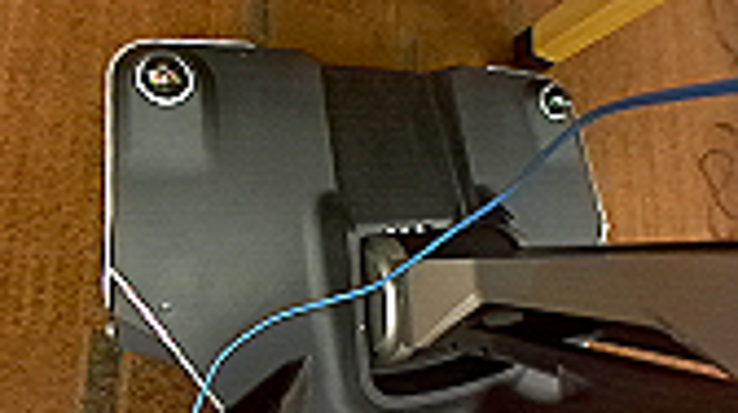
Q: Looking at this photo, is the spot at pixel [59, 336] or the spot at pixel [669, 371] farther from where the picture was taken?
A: spot at pixel [59, 336]
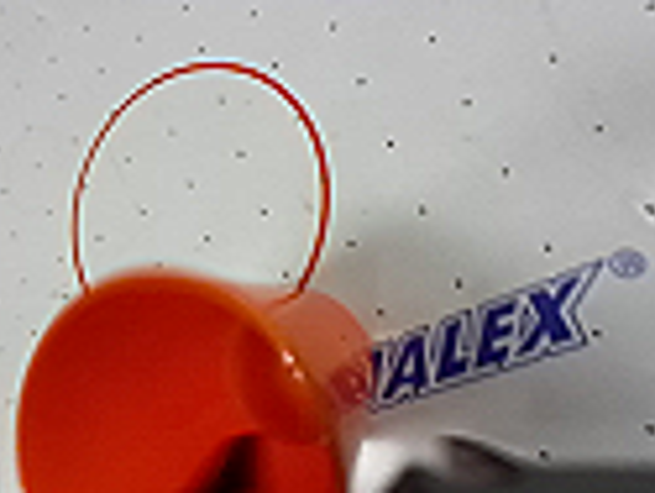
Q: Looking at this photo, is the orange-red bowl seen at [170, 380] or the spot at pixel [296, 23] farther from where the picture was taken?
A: spot at pixel [296, 23]
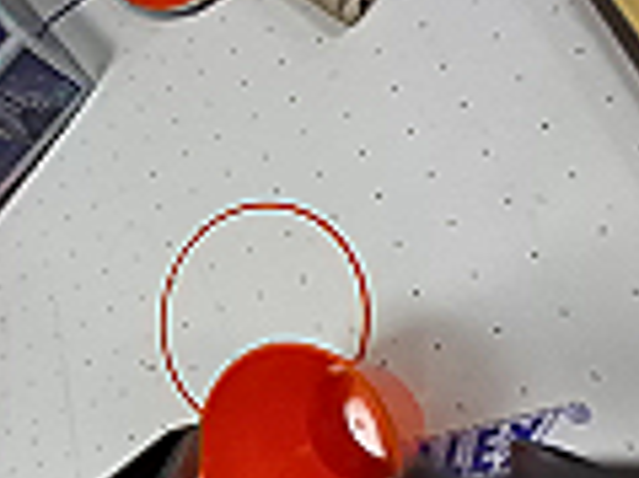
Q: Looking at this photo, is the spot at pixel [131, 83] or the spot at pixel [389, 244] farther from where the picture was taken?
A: spot at pixel [131, 83]
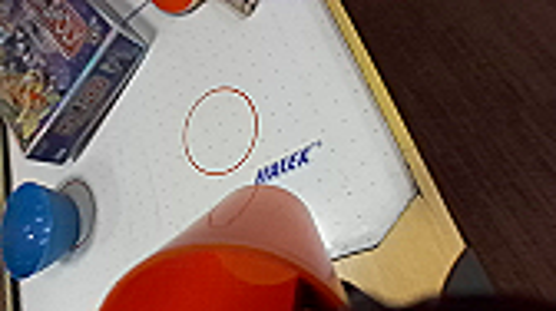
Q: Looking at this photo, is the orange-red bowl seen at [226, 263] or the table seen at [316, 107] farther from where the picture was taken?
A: table
